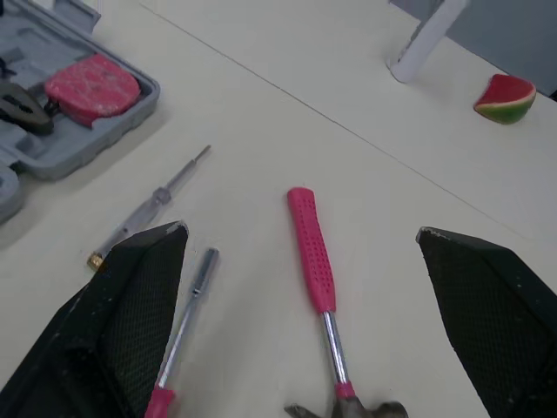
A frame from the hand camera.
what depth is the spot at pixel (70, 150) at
22.3 cm
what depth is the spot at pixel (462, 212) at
35.5 cm
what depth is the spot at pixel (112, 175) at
23.9 cm
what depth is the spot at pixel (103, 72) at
26.4 cm
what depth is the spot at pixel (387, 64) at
47.4 cm
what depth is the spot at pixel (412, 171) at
36.5 cm
